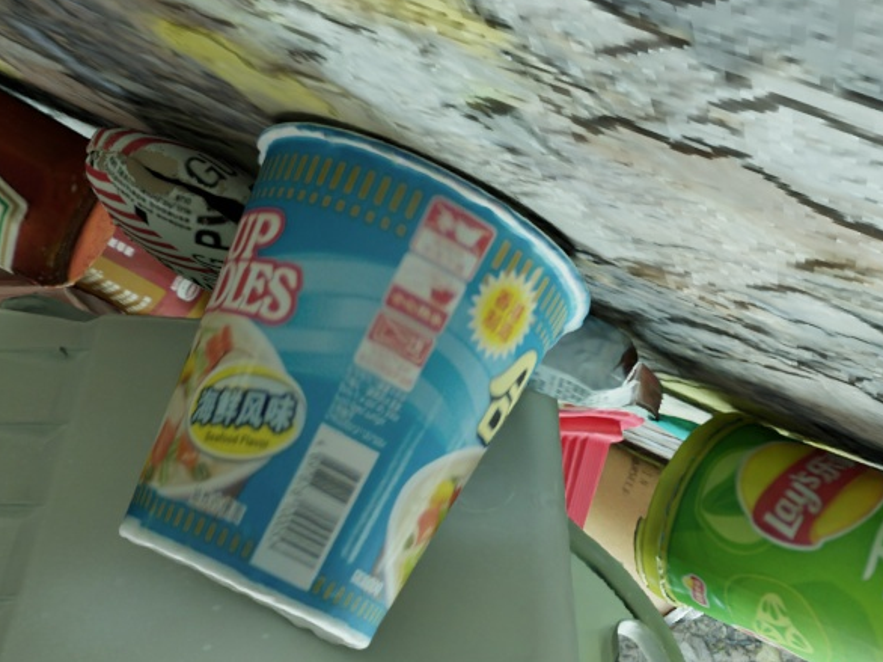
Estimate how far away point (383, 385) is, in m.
0.31
